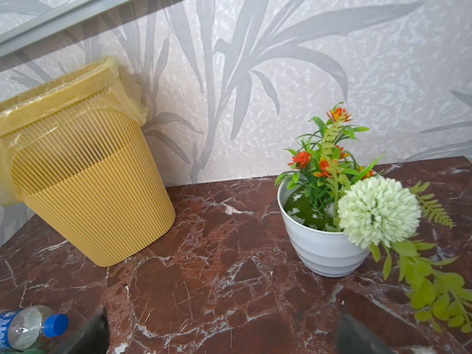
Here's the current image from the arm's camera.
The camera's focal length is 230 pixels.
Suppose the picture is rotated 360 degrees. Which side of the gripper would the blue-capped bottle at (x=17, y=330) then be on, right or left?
Left
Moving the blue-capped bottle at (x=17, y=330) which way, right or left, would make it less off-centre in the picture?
Right
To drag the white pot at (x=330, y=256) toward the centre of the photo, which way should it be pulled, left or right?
Left
